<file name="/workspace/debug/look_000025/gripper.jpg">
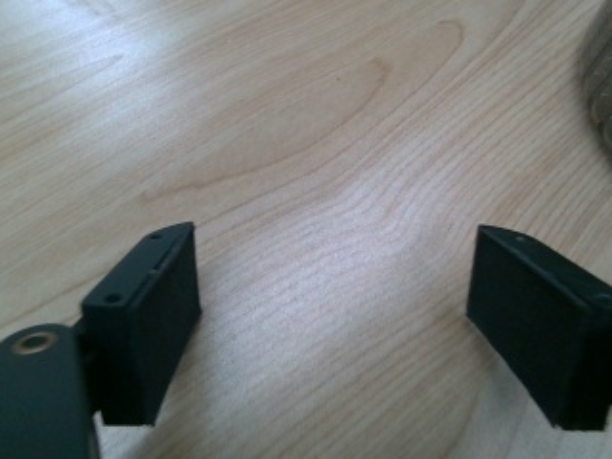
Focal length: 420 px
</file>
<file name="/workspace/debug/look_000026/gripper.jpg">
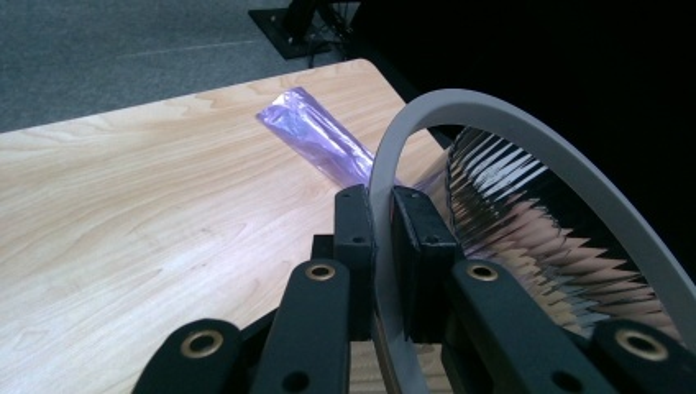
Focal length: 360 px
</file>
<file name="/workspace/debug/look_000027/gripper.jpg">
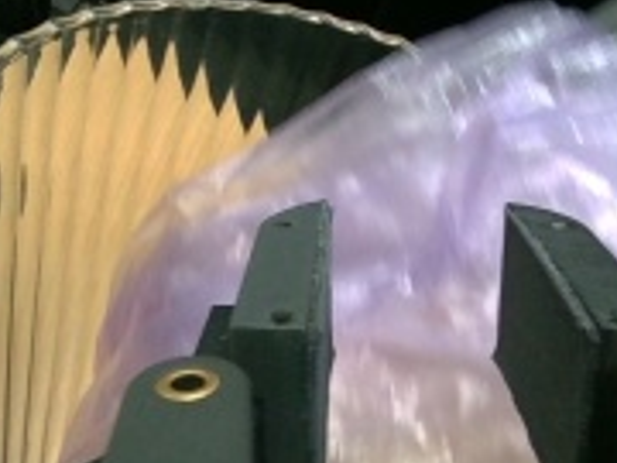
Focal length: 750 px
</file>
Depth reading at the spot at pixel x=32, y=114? 195 mm
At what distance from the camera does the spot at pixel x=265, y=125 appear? 252 mm
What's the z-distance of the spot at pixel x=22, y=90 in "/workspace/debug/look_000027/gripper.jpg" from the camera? 189 mm
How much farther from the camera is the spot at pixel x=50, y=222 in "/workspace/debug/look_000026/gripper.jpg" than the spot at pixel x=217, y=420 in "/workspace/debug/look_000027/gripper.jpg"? 249 mm
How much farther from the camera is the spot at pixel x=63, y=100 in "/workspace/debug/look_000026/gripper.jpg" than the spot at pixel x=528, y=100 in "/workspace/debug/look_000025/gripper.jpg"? 897 mm
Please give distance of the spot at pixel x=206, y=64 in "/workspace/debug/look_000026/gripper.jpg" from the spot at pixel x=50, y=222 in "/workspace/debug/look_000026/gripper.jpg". 1214 mm
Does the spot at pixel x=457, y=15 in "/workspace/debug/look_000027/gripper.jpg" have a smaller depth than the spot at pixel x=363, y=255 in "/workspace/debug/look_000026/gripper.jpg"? no
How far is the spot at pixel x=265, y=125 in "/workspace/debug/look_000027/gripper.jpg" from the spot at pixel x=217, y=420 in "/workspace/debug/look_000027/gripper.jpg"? 191 mm
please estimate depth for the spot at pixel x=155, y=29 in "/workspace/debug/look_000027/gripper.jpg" 220 mm
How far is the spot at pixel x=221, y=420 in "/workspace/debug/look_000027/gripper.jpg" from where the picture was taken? 69 mm
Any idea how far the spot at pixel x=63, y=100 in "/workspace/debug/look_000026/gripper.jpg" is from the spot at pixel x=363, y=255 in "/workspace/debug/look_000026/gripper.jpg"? 1320 mm
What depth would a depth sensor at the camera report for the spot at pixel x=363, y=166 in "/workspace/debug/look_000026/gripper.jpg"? 530 mm
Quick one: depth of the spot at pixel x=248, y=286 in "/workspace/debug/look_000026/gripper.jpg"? 371 mm
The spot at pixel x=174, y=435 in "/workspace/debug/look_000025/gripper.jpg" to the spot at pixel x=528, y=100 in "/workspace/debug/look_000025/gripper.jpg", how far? 154 mm
